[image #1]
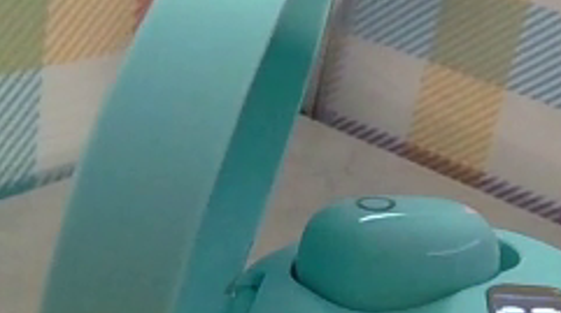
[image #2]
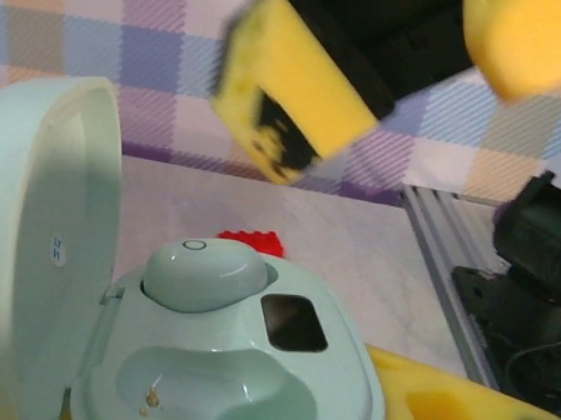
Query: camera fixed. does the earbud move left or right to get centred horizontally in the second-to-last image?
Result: left
